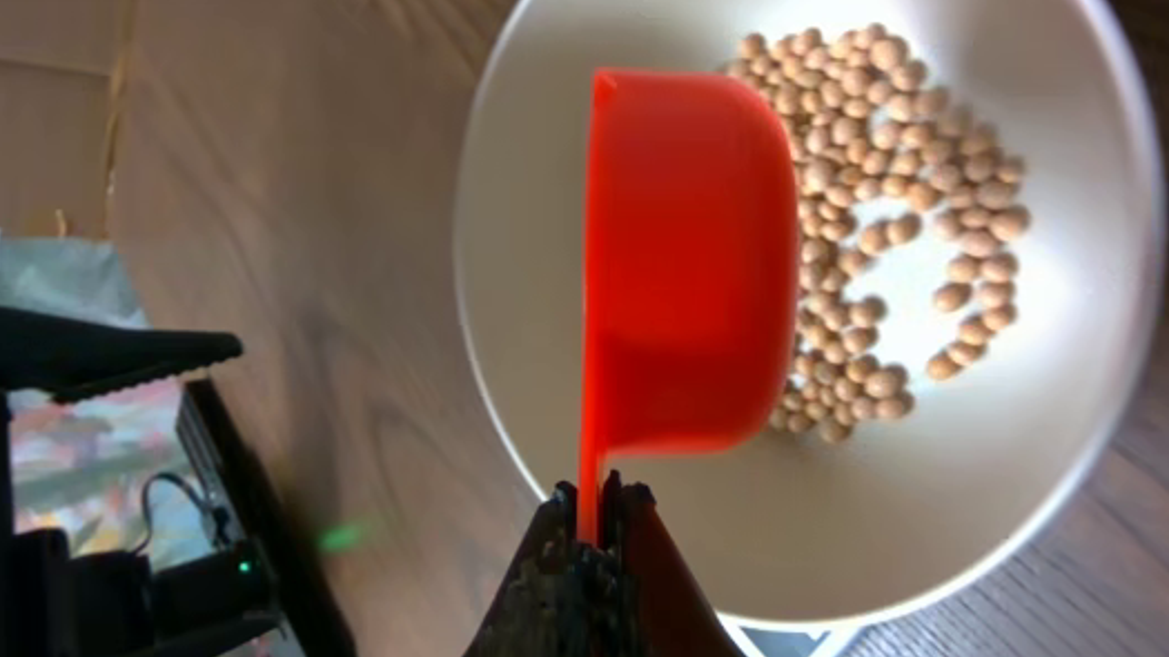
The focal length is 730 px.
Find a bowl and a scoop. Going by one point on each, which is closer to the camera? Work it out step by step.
Bowl: at (831, 535), depth ≈ 17.0 cm
Scoop: at (693, 221), depth ≈ 9.3 cm
Compare the depths: 9.3 < 17.0
Answer: scoop
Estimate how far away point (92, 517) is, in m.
1.146
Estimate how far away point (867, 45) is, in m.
0.187
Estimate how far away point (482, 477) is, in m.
0.382
